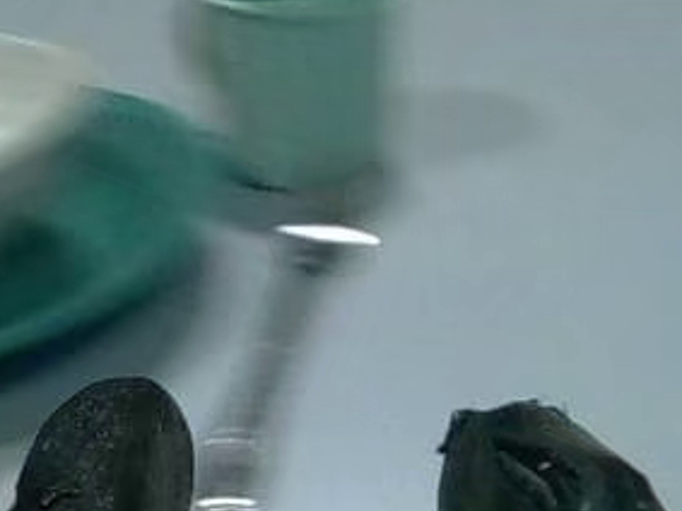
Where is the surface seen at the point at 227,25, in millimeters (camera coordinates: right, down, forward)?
(-45, -90, 393)

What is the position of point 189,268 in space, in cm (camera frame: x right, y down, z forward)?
(-5.9, 0.5, 37.9)

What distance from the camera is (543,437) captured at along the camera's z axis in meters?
0.082

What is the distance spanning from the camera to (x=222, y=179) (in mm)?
431

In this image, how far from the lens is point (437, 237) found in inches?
15.64

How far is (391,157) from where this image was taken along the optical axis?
456 mm

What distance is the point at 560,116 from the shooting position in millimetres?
489

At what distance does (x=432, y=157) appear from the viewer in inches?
17.97

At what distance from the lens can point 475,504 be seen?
0.285 feet

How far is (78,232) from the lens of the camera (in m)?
0.382

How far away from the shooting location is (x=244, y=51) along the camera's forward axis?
393mm

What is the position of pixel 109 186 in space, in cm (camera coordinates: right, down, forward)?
(-9.5, -2.8, 40.2)

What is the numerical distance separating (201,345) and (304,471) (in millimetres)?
71
